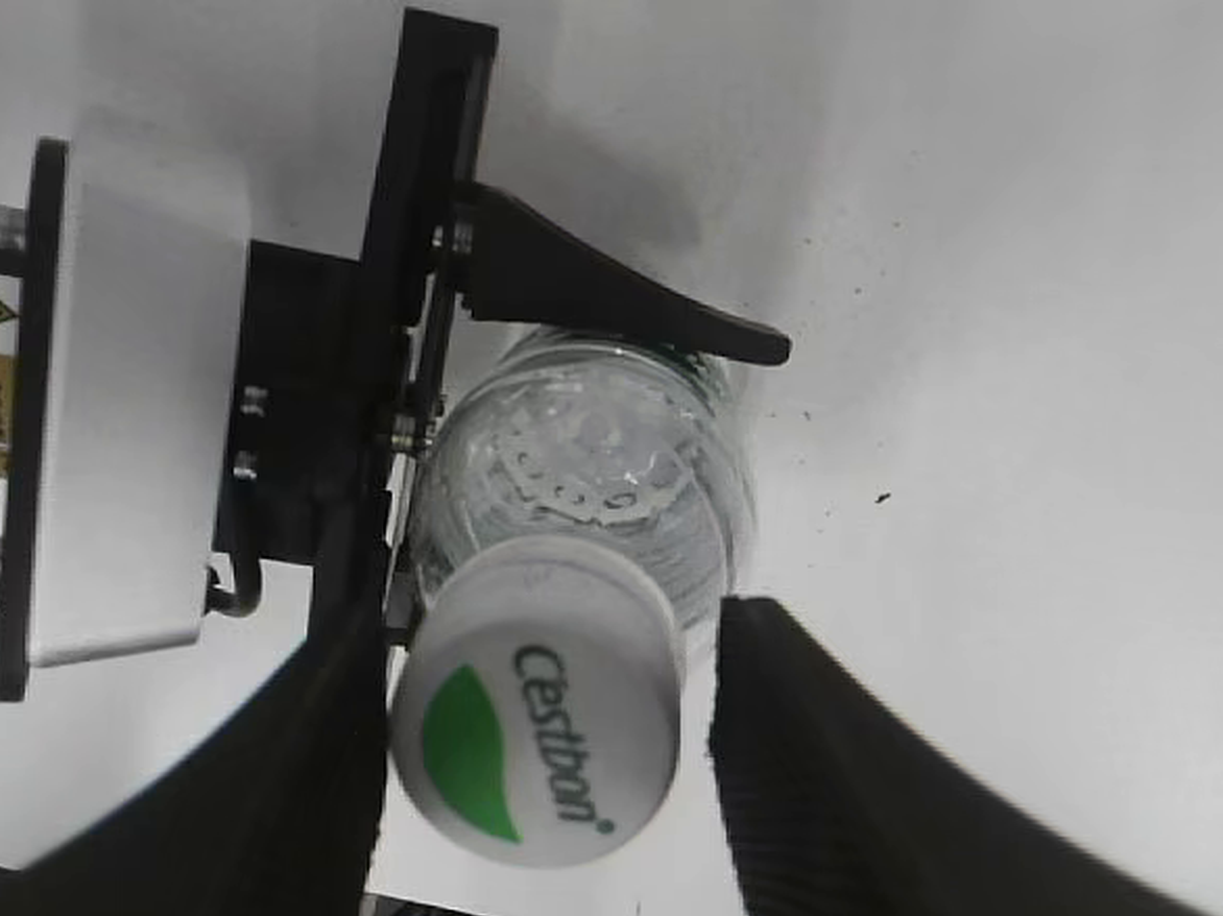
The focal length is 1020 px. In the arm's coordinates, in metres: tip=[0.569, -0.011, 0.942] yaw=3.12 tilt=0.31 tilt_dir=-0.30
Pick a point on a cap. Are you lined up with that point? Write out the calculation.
Cap: at (539, 720)
Going straight down, the gripper lands at: (552, 676)
Gap right in the image: about 0.003 m
Gap up in the image: about 0.002 m
Image right, in the arm's axes = (cos(yaw), sin(yaw)) = (cos(3.12), sin(3.12)) = (-1.000, 0.022)
Image up, in the arm's axes = (-sin(yaw), cos(yaw)) = (-0.022, -1.000)
Move = gap right * image right + gap up * image up = 0.003 * (-1.000, 0.022) + 0.002 * (-0.022, -1.000) = (-0.003, -0.002) m
New position = tip + move = (0.569, -0.011) + (-0.003, -0.002) = (0.566, -0.013) m
Length of the move = sqrt((-0.003)^2 + (-0.002)^2) = 0.004 m
Lined up (within 0.02 m)? 0.004 < 0.02, so yes
